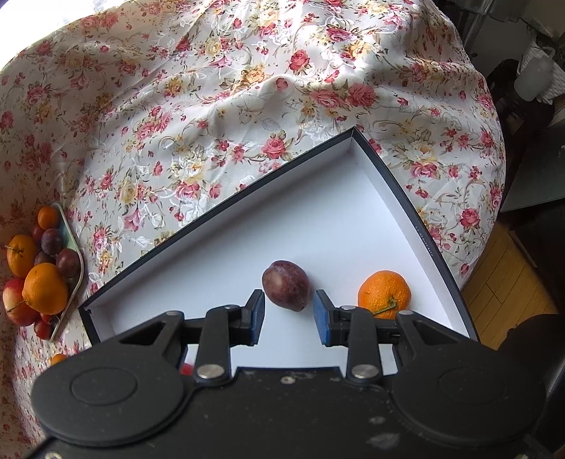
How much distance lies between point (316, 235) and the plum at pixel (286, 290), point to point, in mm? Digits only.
58

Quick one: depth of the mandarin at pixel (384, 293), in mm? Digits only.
182

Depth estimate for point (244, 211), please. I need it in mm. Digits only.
230

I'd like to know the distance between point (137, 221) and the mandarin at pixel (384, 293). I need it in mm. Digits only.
252

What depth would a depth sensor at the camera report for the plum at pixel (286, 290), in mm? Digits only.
193

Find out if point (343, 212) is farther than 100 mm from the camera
Yes

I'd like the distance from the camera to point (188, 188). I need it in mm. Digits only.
248

